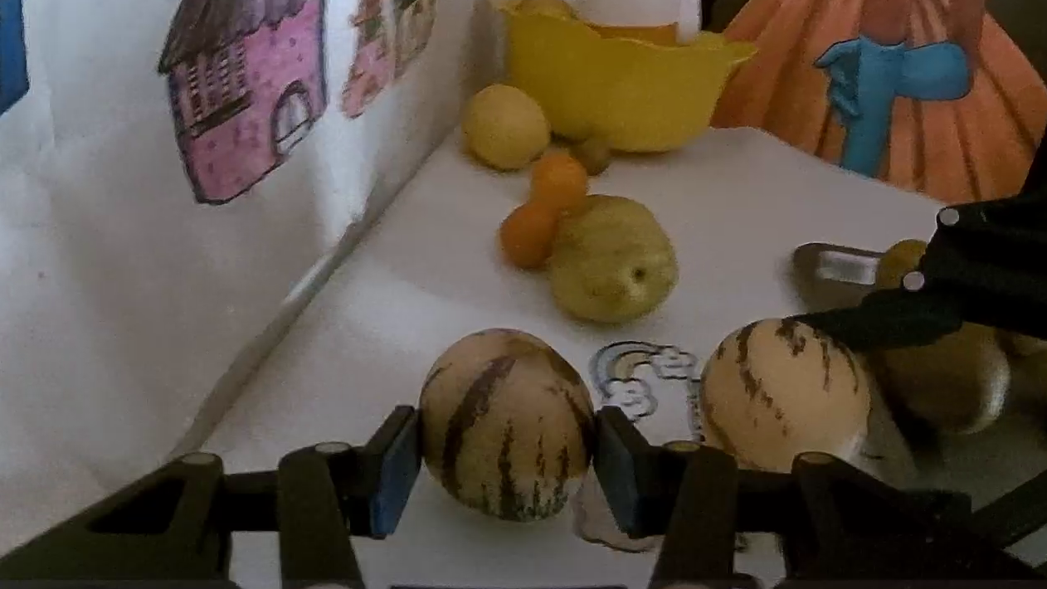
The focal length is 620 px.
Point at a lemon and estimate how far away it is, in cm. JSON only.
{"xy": [506, 125], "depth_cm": 38.5}
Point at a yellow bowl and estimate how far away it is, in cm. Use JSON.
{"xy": [618, 88], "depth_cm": 40.6}
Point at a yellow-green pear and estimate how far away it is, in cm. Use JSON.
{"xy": [614, 270], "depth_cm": 24.3}
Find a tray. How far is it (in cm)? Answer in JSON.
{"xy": [974, 466], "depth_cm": 20.9}
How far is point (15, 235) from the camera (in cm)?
8.8
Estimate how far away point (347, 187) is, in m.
0.235
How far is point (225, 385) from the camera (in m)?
0.189
